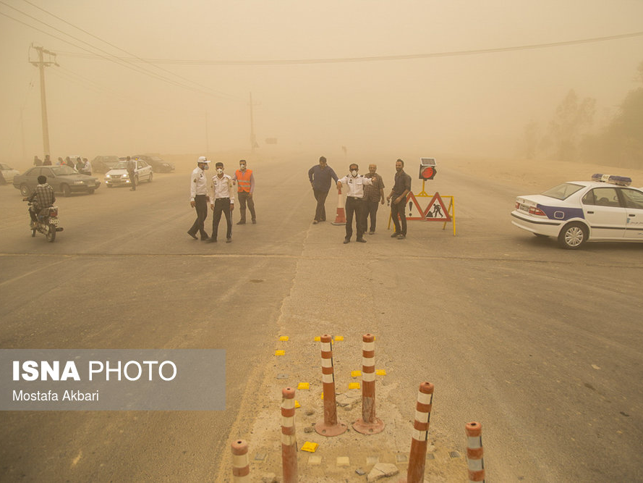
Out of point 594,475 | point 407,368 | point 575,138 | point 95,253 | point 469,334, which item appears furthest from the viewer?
point 575,138

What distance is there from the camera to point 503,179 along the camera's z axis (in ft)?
99.5

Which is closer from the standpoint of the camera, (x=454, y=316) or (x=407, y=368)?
(x=407, y=368)

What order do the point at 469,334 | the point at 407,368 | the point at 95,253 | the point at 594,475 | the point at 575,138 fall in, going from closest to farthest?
the point at 594,475 < the point at 407,368 < the point at 469,334 < the point at 95,253 < the point at 575,138

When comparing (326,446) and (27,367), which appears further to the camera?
(27,367)

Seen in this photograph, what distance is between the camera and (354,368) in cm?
484

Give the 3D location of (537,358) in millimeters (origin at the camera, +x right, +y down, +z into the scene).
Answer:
(2503, 1355, 5082)

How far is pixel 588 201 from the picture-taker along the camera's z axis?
10.2 meters

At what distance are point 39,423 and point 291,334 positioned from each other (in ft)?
9.01

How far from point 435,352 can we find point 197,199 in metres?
7.51

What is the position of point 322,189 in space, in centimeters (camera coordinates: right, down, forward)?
(5, -155, 1322)

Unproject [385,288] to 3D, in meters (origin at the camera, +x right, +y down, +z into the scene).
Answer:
(1.09, 0.80, 7.57)

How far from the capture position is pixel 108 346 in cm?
544

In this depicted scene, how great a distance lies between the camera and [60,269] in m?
8.82

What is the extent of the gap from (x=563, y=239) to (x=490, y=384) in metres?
7.23

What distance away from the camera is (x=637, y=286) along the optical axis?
308 inches

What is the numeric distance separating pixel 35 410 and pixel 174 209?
12676 mm

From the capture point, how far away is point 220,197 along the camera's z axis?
10790mm

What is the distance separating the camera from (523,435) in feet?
12.2

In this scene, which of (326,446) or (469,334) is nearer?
(326,446)

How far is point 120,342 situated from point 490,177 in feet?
103

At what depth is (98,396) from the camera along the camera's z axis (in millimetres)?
4456

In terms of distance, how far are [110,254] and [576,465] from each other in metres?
9.46
